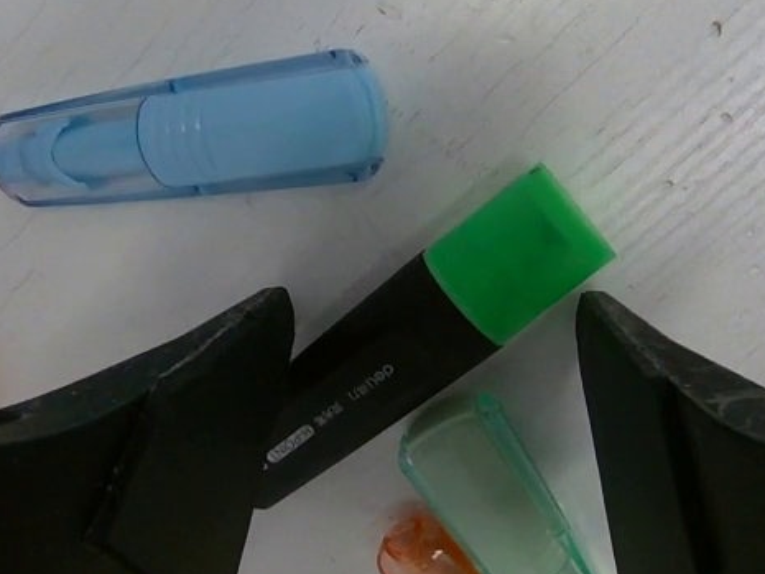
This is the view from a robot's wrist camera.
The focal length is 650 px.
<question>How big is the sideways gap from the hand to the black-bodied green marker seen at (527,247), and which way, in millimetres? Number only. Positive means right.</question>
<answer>20</answer>
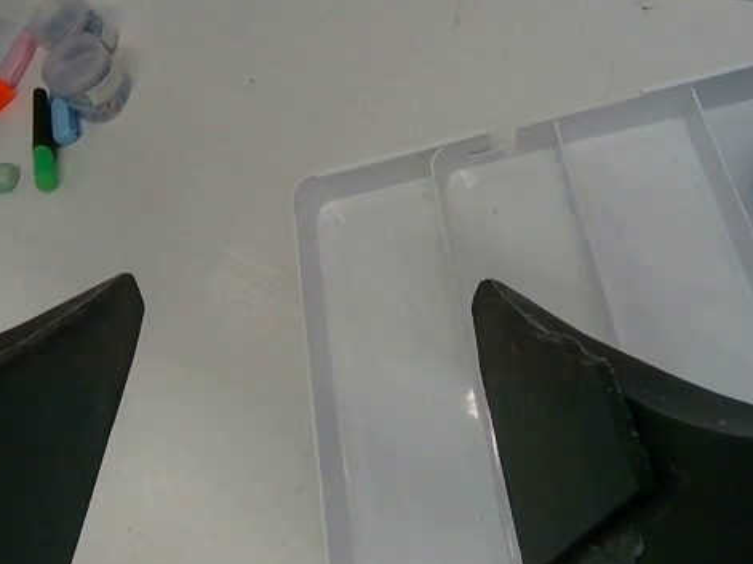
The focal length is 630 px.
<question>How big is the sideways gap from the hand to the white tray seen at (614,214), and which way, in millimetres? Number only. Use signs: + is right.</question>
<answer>180</answer>
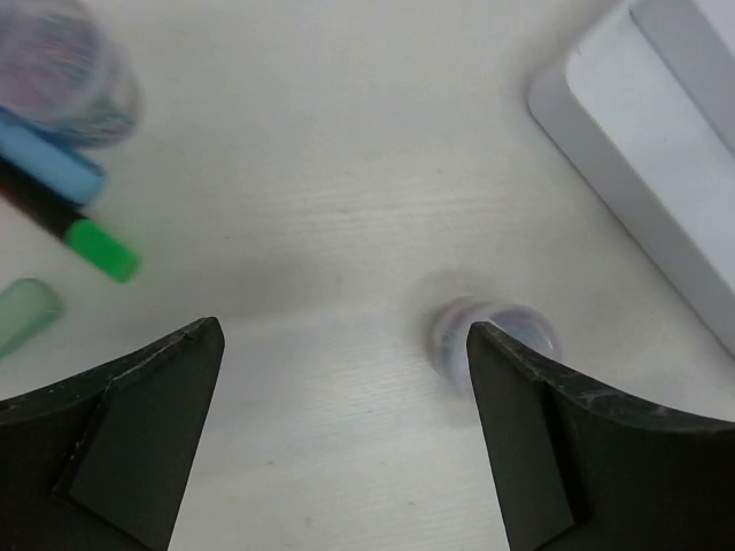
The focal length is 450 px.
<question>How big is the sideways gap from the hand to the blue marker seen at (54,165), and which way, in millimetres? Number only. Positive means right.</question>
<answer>-155</answer>
